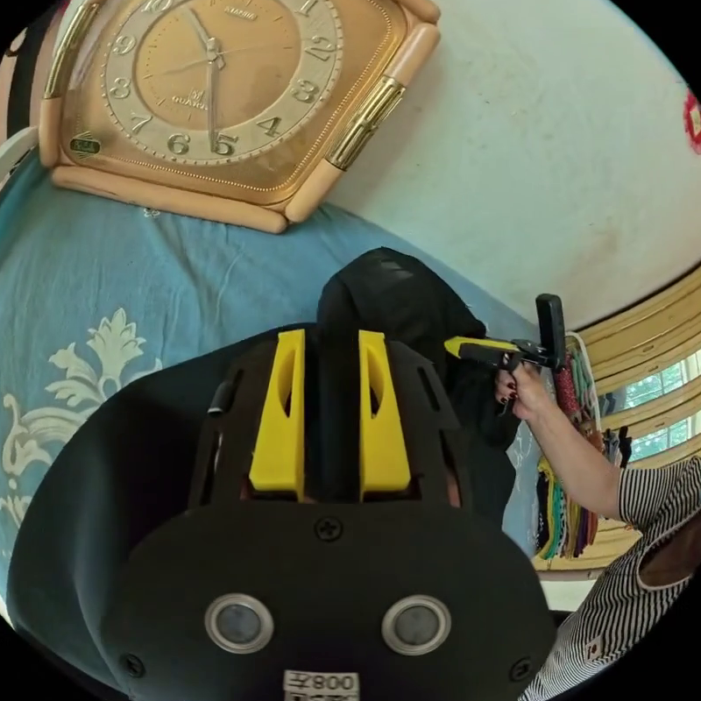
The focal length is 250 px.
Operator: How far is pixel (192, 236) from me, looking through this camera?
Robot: The camera is 23.1 centimeters from pixel (192, 236).
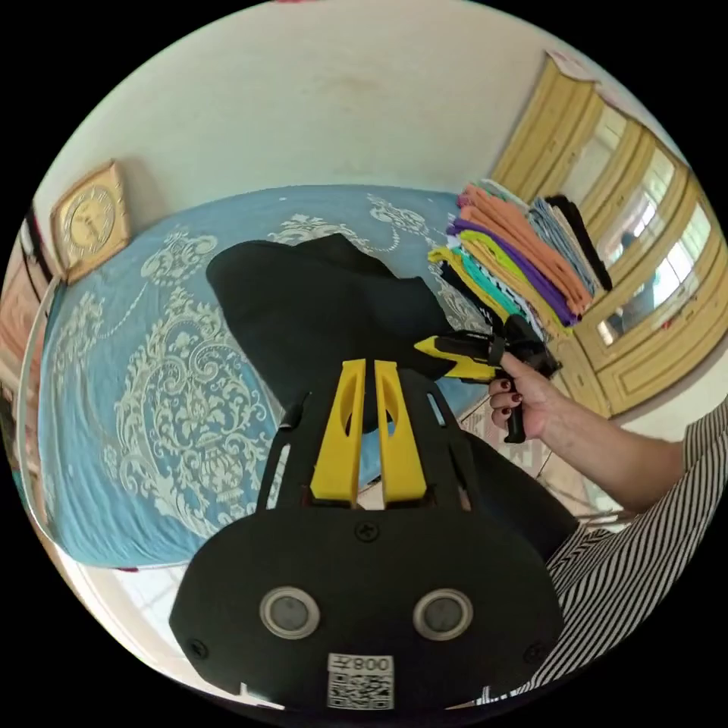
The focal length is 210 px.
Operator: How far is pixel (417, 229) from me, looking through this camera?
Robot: The camera is 67.4 centimeters from pixel (417, 229).
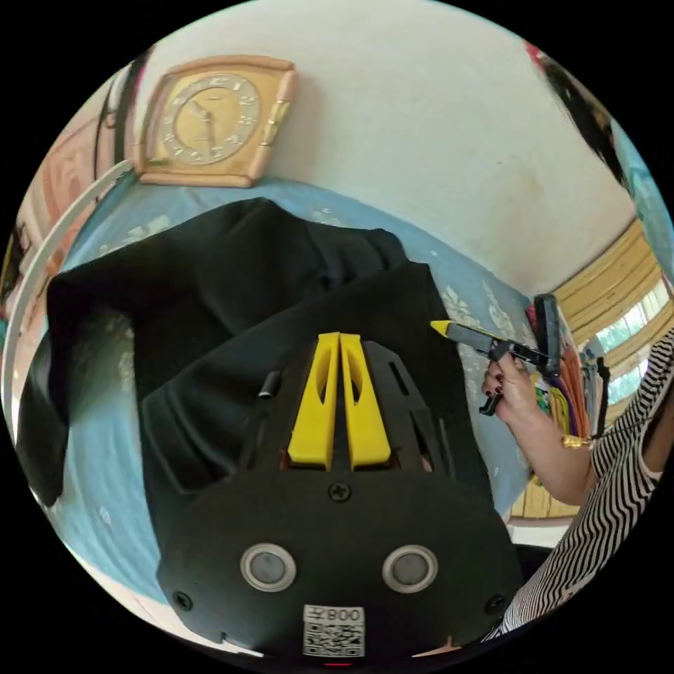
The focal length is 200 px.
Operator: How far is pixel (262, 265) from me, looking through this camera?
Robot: The camera is 25.0 centimeters from pixel (262, 265).
